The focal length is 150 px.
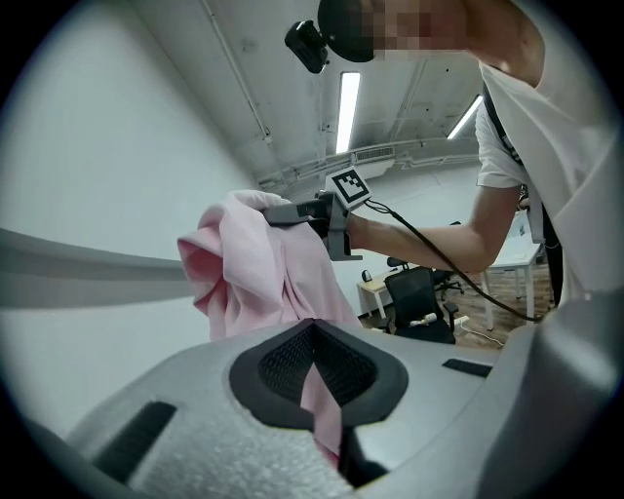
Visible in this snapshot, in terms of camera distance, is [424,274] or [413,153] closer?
[424,274]

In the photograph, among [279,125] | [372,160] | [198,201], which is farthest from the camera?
[372,160]

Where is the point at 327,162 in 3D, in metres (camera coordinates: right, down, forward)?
(0.304, -1.609, 2.511)

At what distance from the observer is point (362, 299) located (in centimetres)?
284.2

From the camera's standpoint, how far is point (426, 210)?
2.786 m

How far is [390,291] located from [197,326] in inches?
65.36

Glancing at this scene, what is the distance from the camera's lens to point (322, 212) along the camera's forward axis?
22.7 centimetres

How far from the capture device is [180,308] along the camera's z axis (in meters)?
0.572

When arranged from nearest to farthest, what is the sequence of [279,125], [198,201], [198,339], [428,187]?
1. [198,339]
2. [198,201]
3. [279,125]
4. [428,187]

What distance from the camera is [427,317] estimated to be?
107.5 cm

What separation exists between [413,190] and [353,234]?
12.184ft

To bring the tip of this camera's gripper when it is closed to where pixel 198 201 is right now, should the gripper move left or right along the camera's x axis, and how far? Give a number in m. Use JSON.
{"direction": "left", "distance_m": 0.703}

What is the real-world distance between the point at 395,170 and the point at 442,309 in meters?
3.157

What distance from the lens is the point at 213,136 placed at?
107.8cm

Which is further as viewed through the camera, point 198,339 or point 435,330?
point 435,330

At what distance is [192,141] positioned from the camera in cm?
76.1

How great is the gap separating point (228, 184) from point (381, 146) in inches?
98.70

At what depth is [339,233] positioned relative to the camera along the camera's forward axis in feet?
0.720

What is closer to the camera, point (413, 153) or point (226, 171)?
point (226, 171)

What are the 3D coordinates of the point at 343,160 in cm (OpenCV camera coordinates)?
(61.6, -165.3, 248.8)

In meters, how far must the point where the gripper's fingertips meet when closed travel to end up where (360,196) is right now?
0.186

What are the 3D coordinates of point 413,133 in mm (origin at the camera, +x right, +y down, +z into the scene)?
(2203, -2471, 2281)

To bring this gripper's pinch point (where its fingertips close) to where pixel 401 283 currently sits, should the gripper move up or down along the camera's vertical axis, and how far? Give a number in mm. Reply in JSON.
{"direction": "down", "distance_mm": 306}

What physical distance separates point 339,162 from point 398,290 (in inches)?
93.55

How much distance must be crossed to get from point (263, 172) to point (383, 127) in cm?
231.5

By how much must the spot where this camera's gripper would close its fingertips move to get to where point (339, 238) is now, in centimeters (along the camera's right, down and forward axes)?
(3.6, -6.9, 11.1)

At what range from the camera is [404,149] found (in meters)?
2.484
